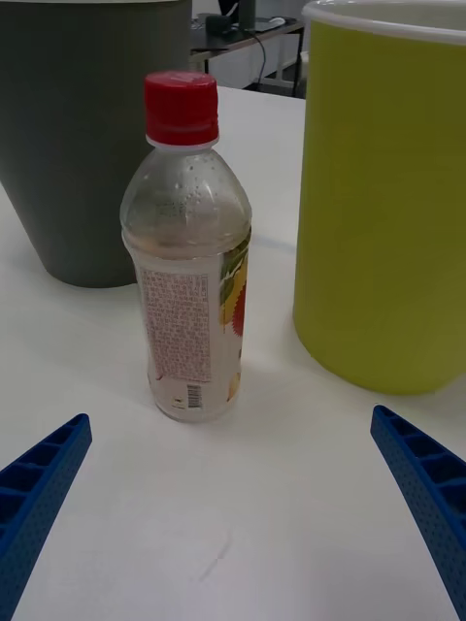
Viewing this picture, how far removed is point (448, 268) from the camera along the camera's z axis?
0.662ft

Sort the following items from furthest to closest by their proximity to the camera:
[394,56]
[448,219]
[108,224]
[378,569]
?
[108,224] > [378,569] > [448,219] > [394,56]

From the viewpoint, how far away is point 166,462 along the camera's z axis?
24.7 centimetres

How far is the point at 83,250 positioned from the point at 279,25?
2.474 meters

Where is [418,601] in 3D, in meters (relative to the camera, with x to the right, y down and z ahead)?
(0.098, 0.149, 0.195)

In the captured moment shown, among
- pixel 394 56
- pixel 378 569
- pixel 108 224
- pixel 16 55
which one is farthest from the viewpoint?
pixel 108 224

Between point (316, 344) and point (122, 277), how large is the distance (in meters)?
0.198

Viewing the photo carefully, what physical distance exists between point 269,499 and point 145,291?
146mm

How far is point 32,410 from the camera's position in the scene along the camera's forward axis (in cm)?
27.1

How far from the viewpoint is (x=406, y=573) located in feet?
0.668

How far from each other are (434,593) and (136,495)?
17.1 centimetres

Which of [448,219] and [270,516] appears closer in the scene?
[448,219]

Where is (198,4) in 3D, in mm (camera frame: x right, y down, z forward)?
(-197, -2008, 2443)

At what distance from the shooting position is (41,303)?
14.21 inches

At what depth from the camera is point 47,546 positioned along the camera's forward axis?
0.205 m

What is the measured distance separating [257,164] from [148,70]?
38.5 centimetres

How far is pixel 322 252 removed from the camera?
24.9 cm

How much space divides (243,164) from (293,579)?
57.3cm

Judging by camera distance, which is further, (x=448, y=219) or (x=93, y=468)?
(x=93, y=468)

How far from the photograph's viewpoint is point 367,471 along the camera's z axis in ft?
0.812

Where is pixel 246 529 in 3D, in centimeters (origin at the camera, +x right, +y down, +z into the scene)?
(1.0, 12.4, 21.7)

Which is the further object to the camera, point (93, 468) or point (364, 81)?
point (93, 468)

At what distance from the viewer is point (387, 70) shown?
0.514 ft
